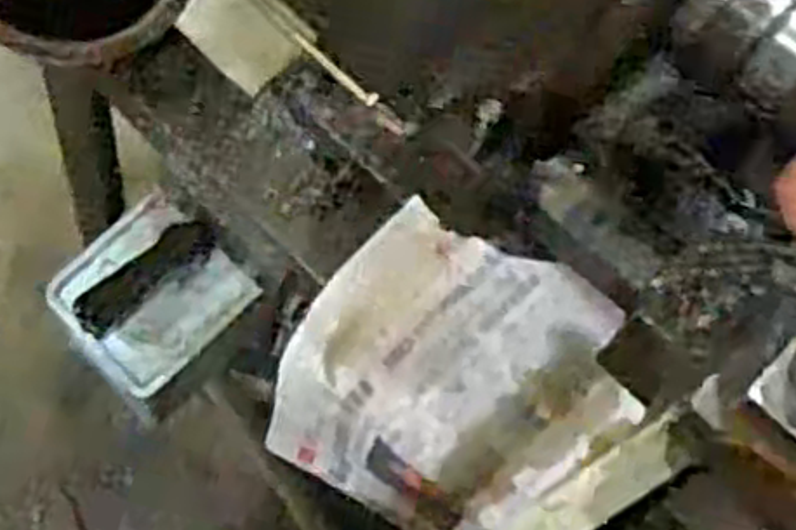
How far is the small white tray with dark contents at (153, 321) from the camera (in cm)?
67.6
